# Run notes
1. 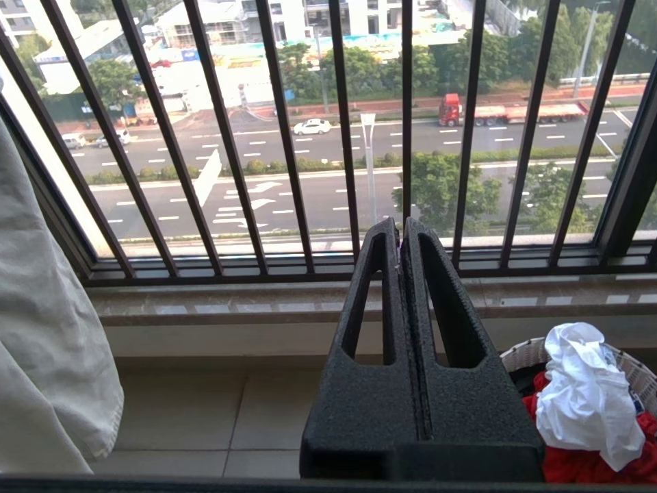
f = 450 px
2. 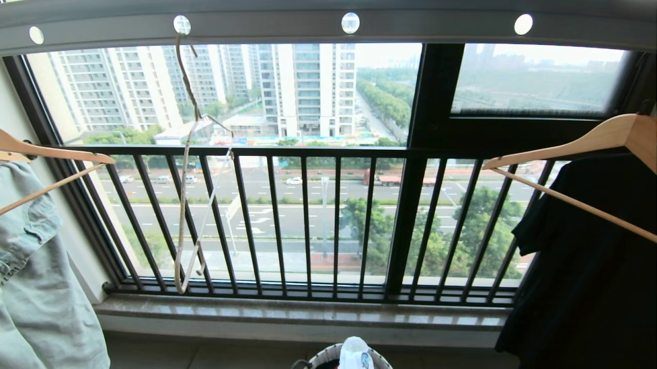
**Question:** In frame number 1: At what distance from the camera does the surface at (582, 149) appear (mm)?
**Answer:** 927 mm

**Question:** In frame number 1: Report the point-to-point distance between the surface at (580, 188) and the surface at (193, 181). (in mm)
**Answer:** 934 mm

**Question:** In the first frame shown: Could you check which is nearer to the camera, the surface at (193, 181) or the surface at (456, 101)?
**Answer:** the surface at (456, 101)

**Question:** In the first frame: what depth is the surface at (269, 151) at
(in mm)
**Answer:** 1029 mm

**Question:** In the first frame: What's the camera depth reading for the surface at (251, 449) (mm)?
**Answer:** 1224 mm

